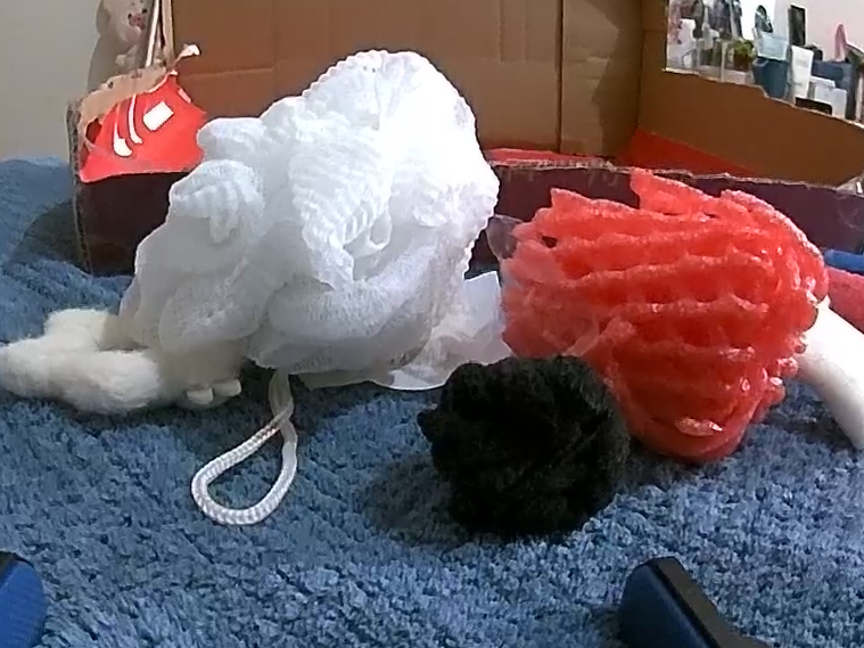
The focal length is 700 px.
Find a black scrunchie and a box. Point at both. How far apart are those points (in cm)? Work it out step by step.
Black scrunchie: pixel (523, 443), depth ≈ 11.8 cm
Box: pixel (544, 56), depth ≈ 45.7 cm
Difference in the image plane ≈ 26.4 cm
Depth difference = 45.7 - 11.8 = 33.9 cm
Straight-line distance = sqrt(difference in the image plane^2 + depth difference^2) = sqrt(26.4^2 + 33.9^2) = 43.0 cm
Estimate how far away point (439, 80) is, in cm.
16.1
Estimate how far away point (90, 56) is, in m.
1.303
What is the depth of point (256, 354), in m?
0.156
